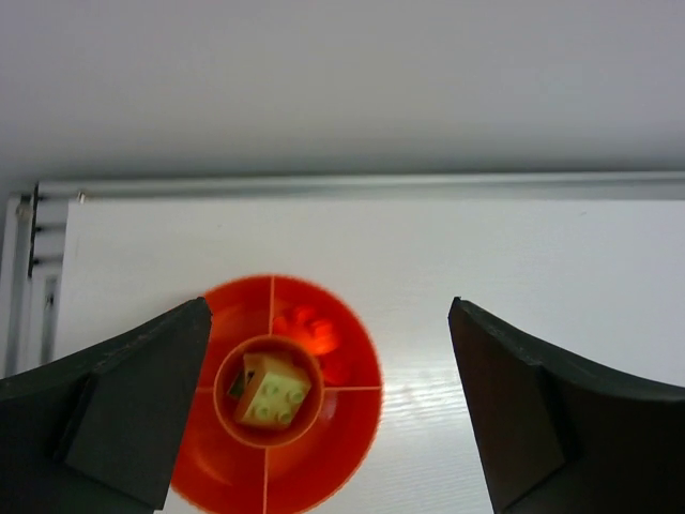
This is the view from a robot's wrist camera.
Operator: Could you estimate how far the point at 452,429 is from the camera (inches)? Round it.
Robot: It's about 14 in away.
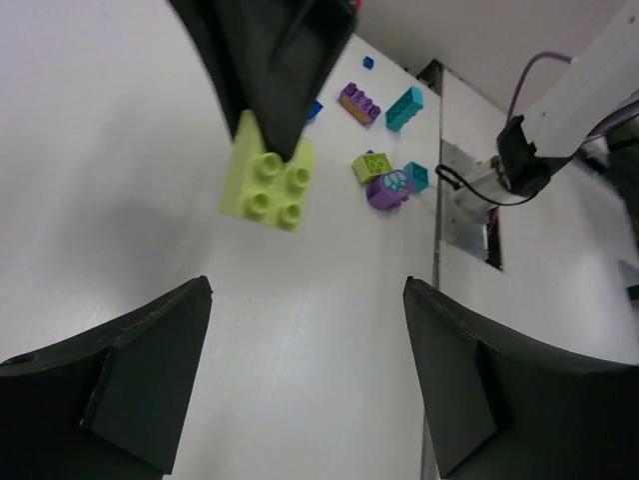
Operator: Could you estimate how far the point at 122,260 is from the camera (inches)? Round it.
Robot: It's about 13 in away.
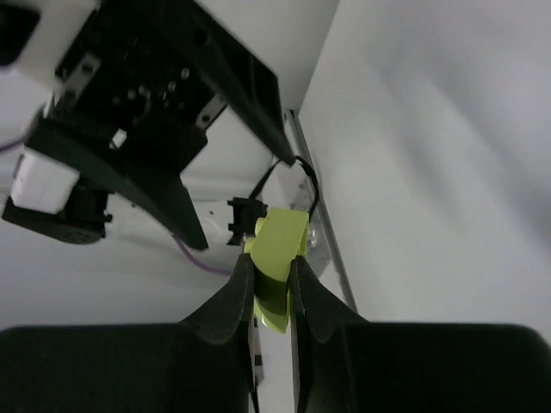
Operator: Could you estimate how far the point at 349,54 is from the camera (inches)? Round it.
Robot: It's about 21 in away.
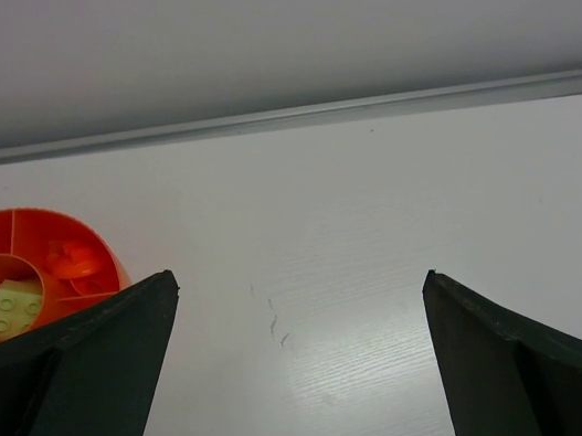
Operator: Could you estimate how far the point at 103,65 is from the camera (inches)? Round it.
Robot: It's about 16 in away.
